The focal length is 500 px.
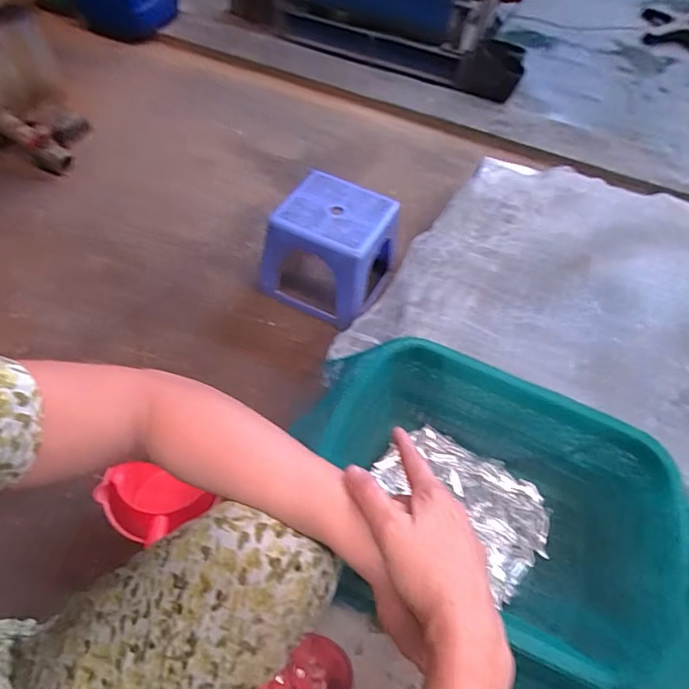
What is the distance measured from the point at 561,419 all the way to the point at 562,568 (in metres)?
0.217

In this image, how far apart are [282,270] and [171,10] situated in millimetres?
1224

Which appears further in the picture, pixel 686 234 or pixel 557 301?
pixel 686 234

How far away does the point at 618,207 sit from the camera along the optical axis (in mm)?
1285

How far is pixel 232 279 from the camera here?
1.182 m

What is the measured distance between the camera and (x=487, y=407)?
0.763 m

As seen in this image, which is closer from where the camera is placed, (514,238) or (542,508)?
(542,508)

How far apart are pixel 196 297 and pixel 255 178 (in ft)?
1.540

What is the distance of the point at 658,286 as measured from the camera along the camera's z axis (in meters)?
1.081

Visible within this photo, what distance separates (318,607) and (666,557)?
0.495 meters

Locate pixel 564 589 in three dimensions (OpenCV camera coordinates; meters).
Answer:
(0.308, 0.341, 0.672)

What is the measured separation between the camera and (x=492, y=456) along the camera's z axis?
80.1cm

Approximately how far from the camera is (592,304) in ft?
3.474

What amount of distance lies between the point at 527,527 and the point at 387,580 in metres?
0.530

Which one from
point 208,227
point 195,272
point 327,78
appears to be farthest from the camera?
point 327,78

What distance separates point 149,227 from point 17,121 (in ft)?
1.396

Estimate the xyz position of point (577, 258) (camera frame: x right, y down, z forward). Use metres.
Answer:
(0.515, -0.189, 1.100)

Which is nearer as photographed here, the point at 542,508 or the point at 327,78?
the point at 542,508

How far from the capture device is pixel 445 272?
1045mm

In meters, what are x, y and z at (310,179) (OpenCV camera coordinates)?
(-0.077, -0.376, 1.156)

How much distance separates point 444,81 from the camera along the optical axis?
1865mm

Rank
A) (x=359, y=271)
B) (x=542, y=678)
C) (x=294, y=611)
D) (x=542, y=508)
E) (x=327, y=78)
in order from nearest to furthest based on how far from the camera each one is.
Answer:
1. (x=294, y=611)
2. (x=542, y=678)
3. (x=542, y=508)
4. (x=359, y=271)
5. (x=327, y=78)

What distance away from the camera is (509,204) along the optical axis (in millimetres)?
1206
